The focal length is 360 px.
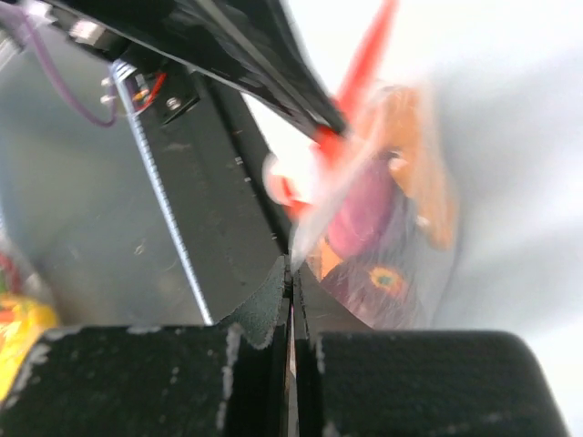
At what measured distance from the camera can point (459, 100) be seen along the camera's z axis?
0.35m

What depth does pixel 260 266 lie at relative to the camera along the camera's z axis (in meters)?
0.42

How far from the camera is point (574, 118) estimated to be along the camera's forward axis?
12.11 inches

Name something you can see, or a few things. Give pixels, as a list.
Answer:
- purple-pink bulb (360, 218)

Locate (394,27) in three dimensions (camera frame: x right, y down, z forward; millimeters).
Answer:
(115, -209, 381)

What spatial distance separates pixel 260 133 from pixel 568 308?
1.196 feet

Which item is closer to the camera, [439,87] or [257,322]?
[257,322]

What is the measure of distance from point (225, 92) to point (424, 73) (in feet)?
0.83

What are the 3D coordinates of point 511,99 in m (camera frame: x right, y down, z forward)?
(0.211, -0.113, 0.329)

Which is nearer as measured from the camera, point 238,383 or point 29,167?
point 238,383

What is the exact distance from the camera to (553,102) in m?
0.32

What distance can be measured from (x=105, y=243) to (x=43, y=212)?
178 mm

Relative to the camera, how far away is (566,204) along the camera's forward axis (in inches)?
11.99

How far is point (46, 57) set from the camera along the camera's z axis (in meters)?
0.66

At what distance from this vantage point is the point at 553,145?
31.2 cm

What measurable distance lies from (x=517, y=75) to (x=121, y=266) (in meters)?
0.55

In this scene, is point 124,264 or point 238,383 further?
point 124,264

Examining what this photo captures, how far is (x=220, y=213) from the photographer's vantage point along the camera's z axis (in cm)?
45.3
